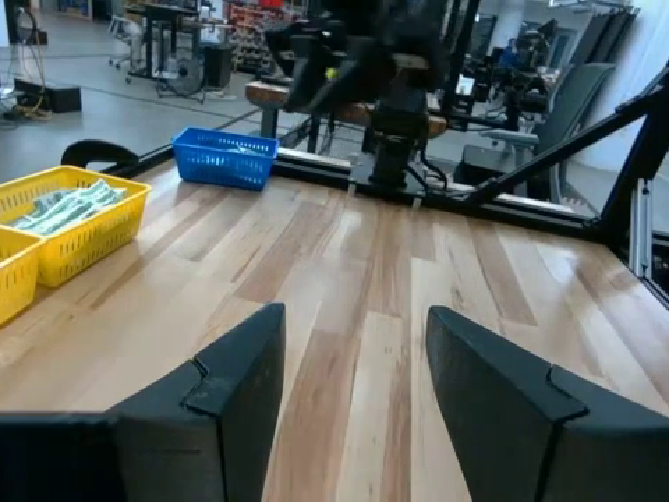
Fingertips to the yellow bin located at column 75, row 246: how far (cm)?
37.0 centimeters
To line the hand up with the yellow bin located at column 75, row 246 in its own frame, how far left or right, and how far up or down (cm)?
22.8 centimeters to the left, then 7.3 centimeters down
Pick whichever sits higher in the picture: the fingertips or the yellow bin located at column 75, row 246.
the yellow bin located at column 75, row 246
